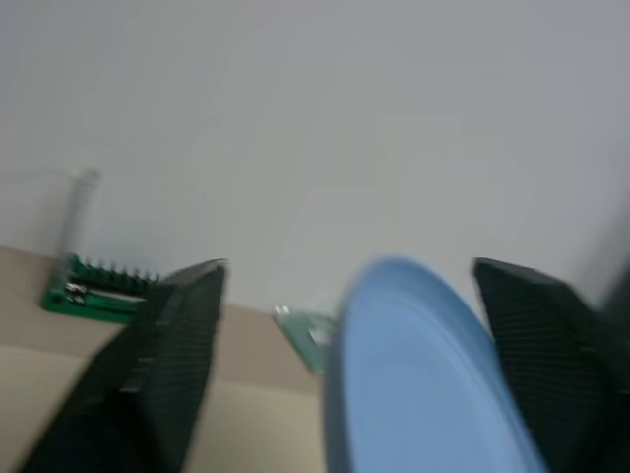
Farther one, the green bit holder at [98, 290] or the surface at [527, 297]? the green bit holder at [98, 290]
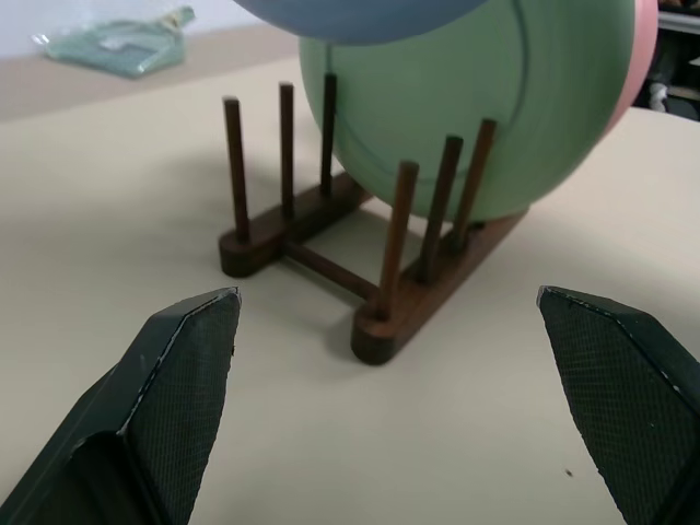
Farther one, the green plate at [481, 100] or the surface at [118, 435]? the green plate at [481, 100]
